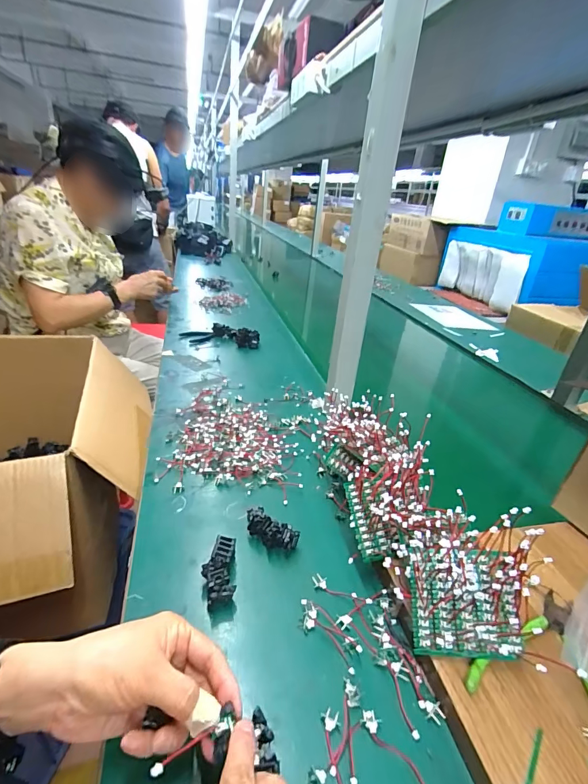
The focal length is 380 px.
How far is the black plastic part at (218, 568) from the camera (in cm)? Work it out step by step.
Endpoints: (218, 535), (218, 608)
True size ≈ 7.4 cm
Size in the image = 608 - 535 = 73 px
Depth = focal length × true size / size in the image = 380 × 7.4 / 73 = 38.5 cm
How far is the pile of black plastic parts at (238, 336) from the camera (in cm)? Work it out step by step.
Endpoints: (212, 333), (259, 341)
True size ≈ 12.6 cm
Size in the image = √((259 - 212)² + (341 - 333)²) = 48 px
Depth = focal length × true size / size in the image = 380 × 12.6 / 48 = 99.8 cm
